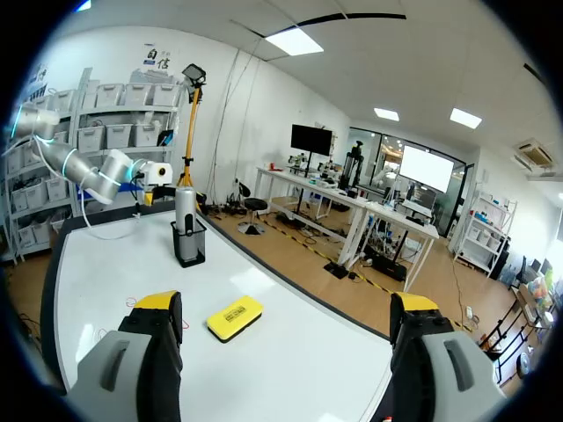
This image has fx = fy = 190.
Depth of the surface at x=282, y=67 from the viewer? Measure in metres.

2.55 meters

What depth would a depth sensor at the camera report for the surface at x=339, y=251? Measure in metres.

2.30 meters

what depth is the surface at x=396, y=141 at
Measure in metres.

4.66 meters

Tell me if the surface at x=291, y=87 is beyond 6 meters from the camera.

no

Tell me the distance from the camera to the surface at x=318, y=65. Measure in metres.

2.27 meters

